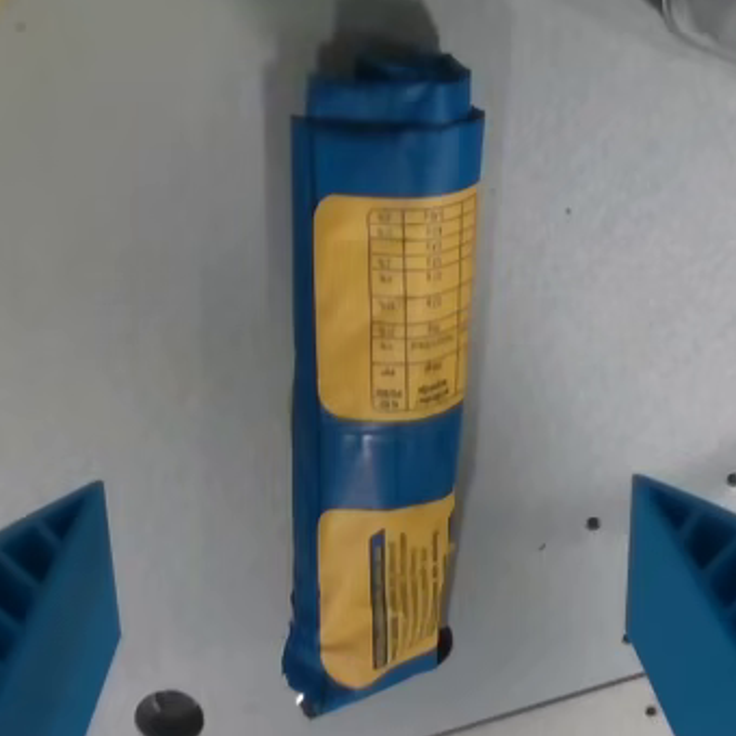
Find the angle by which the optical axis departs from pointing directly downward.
21 deg.

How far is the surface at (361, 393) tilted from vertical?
79 deg.

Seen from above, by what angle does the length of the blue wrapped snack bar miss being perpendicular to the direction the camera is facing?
88 deg.

